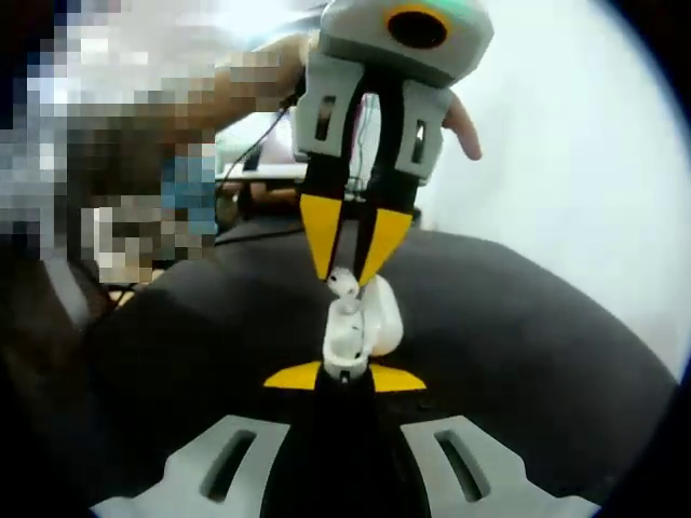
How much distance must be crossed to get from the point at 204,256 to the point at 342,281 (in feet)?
0.745

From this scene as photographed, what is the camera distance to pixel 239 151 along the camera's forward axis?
2.049 metres

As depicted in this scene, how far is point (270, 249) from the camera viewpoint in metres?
0.312

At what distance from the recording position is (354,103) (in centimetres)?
9.6

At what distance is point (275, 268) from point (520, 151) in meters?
0.686

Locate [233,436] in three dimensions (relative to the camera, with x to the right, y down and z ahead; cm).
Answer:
(-3.4, 5.3, 4.7)

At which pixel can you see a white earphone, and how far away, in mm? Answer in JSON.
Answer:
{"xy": [342, 285], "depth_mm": 124}

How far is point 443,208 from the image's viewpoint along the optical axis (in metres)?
0.974

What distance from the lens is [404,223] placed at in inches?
4.48

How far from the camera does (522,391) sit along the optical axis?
0.318 ft

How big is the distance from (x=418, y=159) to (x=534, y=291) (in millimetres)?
303

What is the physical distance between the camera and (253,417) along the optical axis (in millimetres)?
59

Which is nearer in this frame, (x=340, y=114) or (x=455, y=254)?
(x=340, y=114)

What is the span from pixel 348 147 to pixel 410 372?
131 millimetres

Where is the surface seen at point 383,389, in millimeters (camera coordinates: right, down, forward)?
(15, 50, 79)

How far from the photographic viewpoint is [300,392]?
0.074m

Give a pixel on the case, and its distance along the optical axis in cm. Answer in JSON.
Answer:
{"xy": [354, 329], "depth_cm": 10.0}

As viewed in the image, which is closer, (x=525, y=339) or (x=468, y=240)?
(x=525, y=339)

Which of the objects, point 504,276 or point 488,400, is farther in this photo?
point 504,276
